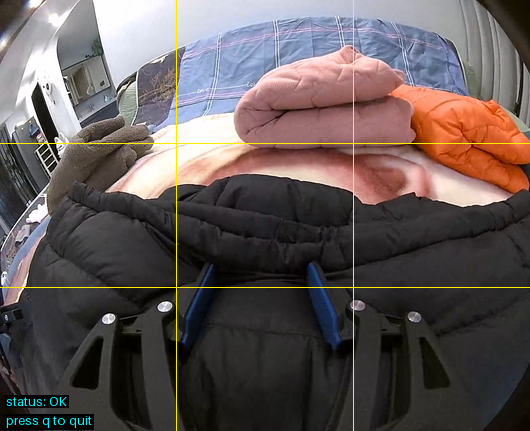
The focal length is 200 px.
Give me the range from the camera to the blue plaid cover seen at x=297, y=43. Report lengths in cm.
69.1 cm

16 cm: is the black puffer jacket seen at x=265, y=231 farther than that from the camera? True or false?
false

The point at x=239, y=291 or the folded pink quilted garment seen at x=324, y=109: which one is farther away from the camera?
the folded pink quilted garment seen at x=324, y=109

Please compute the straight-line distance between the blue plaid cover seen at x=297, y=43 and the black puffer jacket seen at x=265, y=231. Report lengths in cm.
101.8 cm

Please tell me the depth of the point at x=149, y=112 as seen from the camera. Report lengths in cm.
100.8 cm

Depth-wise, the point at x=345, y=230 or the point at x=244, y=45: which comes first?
the point at x=345, y=230

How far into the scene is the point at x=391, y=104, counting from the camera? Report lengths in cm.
17.4 cm

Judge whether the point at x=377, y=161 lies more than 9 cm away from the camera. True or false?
true

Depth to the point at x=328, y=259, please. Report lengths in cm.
11.1 cm

